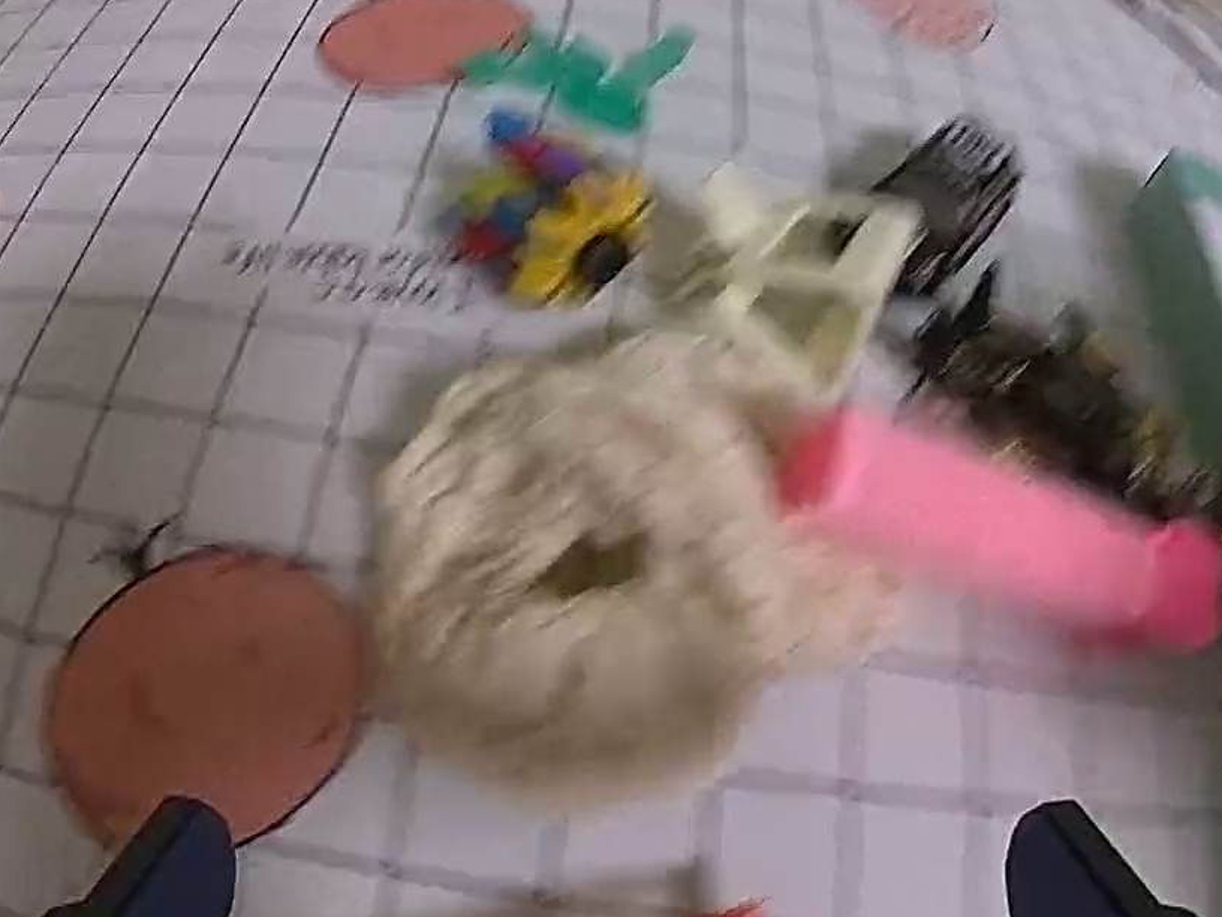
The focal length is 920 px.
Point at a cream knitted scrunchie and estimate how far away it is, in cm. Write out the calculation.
Position in the image: (598, 588)
Endpoints: (450, 387), (732, 743)
Apparent size = sqrt((732 - 450)^2 + (743 - 387)^2) = 454 px
Physical size: about 8.5 cm
Depth = focal length * physical size / apparent size = 920 * 8.5 / 454 = 17.2 cm
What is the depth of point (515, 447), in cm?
16.2
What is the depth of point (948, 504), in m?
0.15
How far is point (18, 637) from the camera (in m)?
0.17
